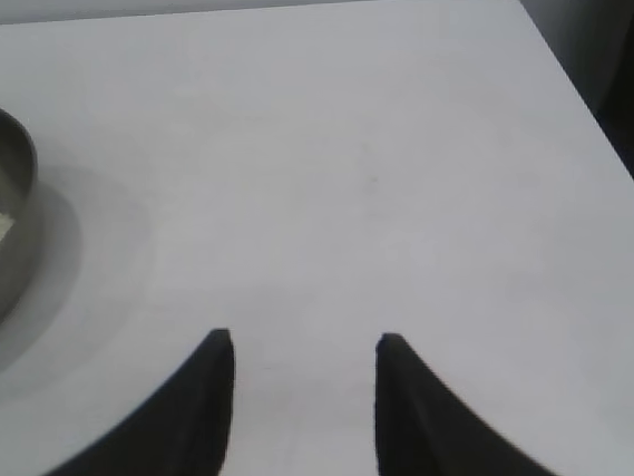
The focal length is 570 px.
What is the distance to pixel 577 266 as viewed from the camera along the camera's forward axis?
0.321m

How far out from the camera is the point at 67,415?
280 millimetres

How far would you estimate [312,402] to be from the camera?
27.8 centimetres

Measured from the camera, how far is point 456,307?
0.306 meters

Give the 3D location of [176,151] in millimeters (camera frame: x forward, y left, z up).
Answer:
(393, 97, 60)

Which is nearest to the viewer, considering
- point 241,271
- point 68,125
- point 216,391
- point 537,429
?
point 216,391

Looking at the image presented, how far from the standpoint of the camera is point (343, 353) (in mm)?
292

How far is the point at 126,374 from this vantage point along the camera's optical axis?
29.1 cm

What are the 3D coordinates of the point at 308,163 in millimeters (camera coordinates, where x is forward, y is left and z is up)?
(379, 6, 50)

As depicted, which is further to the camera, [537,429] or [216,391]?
[537,429]

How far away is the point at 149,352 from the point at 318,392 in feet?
0.296

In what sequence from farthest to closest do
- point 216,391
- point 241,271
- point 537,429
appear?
point 241,271 → point 537,429 → point 216,391

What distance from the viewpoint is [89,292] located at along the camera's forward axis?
0.322 meters

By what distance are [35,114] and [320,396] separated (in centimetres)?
30.7

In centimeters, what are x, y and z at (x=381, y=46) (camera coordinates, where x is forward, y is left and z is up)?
(46.2, -5.2, 15.6)

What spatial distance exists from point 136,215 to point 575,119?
11.94 inches

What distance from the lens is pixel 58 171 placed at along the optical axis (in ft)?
1.263

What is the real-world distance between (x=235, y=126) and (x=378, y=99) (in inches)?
4.18

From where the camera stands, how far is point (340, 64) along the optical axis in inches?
17.65

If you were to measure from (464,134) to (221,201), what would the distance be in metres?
0.171

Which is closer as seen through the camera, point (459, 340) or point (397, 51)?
point (459, 340)

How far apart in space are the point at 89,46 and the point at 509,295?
39.2cm

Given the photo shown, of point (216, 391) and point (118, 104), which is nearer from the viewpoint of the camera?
point (216, 391)
